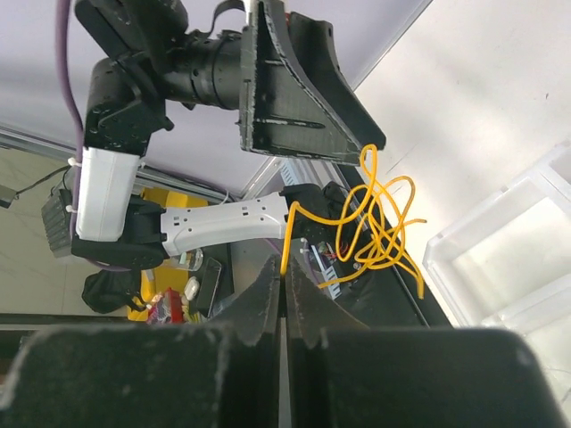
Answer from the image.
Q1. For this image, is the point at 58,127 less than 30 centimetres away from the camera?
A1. No.

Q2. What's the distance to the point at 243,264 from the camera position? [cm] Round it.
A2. About 87 centimetres.

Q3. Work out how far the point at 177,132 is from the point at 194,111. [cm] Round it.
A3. About 6 centimetres.

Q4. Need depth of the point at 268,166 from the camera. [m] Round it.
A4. About 0.88 metres.

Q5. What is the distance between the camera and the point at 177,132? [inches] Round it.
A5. About 30 inches.

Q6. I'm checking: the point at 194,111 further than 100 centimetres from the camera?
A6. No.

